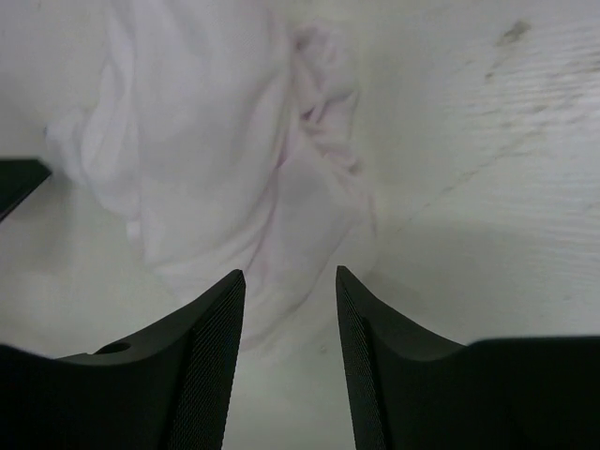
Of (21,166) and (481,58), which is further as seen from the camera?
(21,166)

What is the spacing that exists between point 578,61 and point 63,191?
0.341 metres

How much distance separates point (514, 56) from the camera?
0.150 meters

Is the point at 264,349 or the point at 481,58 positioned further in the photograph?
the point at 264,349

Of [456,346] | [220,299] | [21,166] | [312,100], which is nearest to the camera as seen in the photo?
[456,346]

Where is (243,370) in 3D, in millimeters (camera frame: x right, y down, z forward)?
(-37, 90, 232)

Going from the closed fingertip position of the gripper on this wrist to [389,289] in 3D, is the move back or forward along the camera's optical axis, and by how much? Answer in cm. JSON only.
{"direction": "forward", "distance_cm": 3.5}

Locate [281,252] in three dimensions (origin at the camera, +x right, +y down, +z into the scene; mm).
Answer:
(-11, 14, 209)

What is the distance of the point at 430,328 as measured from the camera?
0.177 meters

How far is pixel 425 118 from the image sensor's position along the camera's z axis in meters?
0.168

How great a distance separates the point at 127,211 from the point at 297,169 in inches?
5.03

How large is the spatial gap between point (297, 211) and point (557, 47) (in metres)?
0.133

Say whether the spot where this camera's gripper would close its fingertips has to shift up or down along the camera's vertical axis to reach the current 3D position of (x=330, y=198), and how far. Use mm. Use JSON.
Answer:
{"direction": "up", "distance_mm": 35}

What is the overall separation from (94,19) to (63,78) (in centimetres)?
5.4

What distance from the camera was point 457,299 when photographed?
170 mm

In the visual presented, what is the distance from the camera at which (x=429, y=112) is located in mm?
167

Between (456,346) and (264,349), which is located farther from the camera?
(264,349)

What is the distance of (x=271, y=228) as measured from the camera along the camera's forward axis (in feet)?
0.688

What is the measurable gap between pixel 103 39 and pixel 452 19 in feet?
0.758

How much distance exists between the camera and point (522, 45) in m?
0.148

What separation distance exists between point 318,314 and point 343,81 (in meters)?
0.123

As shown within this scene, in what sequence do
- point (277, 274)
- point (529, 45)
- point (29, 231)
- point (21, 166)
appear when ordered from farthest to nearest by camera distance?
1. point (29, 231)
2. point (21, 166)
3. point (277, 274)
4. point (529, 45)

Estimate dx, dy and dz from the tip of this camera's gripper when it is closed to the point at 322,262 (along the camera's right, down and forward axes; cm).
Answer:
(1.6, -0.1, 5.0)

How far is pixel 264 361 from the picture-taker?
22.3 cm

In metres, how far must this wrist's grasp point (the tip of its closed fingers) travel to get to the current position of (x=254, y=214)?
0.066

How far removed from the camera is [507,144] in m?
0.155

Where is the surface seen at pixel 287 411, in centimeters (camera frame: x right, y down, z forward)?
(-0.9, 11.0, 22.0)
